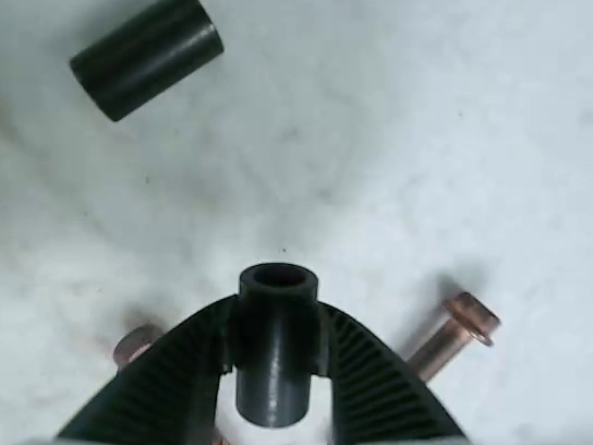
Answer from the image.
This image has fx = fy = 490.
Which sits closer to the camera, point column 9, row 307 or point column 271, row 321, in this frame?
point column 271, row 321
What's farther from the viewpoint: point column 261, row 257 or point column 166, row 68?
point column 261, row 257
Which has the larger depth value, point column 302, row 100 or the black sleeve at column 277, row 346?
point column 302, row 100
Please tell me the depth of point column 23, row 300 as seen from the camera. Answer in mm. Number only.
131
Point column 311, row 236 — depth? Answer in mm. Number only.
142
